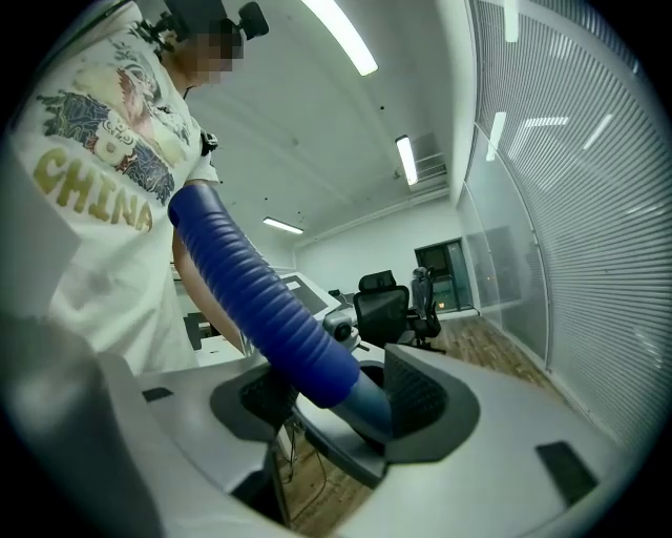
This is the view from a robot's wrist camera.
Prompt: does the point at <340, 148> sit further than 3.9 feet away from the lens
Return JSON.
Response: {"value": true}

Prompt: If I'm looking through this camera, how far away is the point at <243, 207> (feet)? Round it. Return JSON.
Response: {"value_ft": 13}

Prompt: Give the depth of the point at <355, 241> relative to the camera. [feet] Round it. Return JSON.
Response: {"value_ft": 17}

